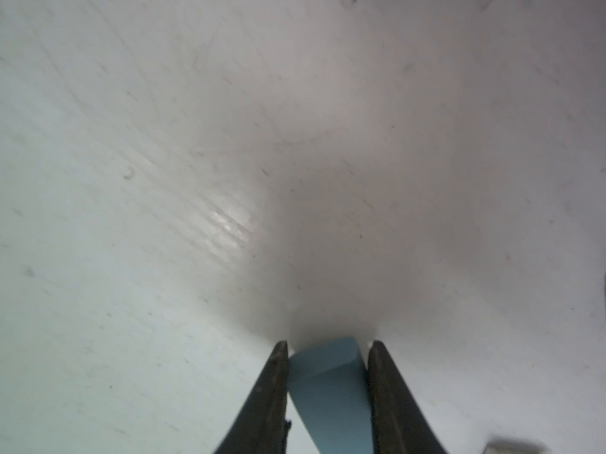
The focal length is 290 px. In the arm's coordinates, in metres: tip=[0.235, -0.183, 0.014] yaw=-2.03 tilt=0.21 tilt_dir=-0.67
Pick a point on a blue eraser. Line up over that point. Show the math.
Blue eraser: pixel (327, 383)
Spot straight below the gripper: (331, 355)
Gap right in the image: about -0.002 m
Gap up in the image: about -0.003 m
Image right, in the arm's axes = (cos(yaw), sin(yaw)) = (cos(-2.03), sin(-2.03)) = (-0.443, -0.896)
Image up, in the arm's axes = (-sin(yaw), cos(yaw)) = (0.896, -0.443)
Move = gap right * image right + gap up * image up = -0.002 * (-0.443, -0.896) + (-0.003) * (0.896, -0.443) = (-0.002, 0.003) m
Goal = tip + move = (0.235, -0.183) + (-0.002, 0.003) = (0.233, -0.180) m
Length of the move = sqrt((-0.002)^2 + 0.003^2) = 0.004 m
Lined up before moving (within 0.02 m)? 0.004 < 0.02, so yes
